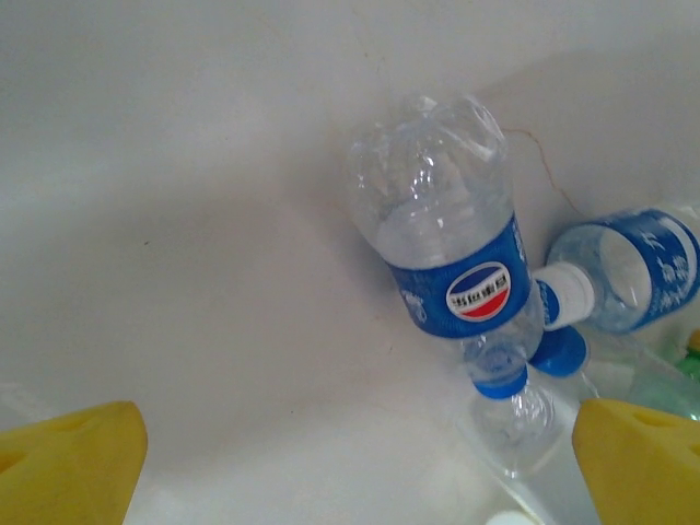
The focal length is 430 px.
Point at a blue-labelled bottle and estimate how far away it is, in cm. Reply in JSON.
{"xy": [429, 183], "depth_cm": 14.6}
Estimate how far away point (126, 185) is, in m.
0.151
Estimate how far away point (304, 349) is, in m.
0.198
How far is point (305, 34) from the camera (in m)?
0.166
